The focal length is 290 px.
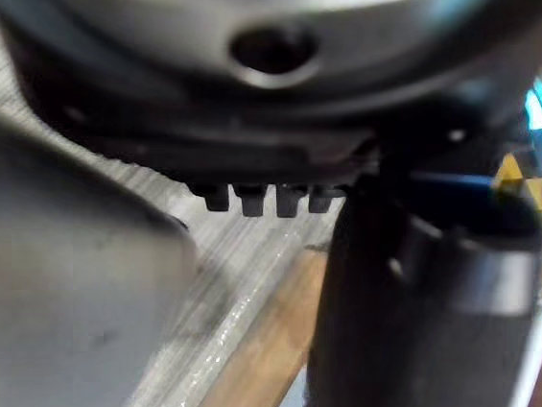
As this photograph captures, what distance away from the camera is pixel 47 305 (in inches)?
3.14

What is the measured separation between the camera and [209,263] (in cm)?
68.1

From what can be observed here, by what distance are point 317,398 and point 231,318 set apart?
707 millimetres

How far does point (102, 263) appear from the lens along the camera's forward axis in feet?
0.312

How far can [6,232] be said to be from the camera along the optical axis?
7.5cm

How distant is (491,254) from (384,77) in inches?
1.14

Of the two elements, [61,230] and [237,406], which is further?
[237,406]

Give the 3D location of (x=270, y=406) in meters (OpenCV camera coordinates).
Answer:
(-0.002, 0.374, 0.495)

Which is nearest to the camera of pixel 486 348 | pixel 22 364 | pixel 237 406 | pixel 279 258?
pixel 486 348

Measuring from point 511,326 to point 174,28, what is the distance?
0.208ft

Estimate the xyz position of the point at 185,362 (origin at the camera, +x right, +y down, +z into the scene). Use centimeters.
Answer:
(-20.7, 38.5, 65.9)

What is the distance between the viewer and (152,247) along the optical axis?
118 millimetres

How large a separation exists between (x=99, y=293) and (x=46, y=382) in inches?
1.12

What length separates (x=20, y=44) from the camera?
4.2 cm

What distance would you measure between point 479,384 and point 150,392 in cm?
77.4

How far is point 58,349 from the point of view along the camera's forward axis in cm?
8.2

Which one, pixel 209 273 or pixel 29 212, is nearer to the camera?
pixel 29 212

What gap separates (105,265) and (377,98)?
9.6 centimetres

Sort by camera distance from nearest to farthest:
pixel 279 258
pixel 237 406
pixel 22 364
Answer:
pixel 22 364
pixel 237 406
pixel 279 258

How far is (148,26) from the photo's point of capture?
4.1cm

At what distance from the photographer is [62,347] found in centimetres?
8.4

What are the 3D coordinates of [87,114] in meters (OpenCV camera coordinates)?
(-0.031, -0.015, 0.049)

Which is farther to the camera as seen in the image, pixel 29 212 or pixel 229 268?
pixel 229 268
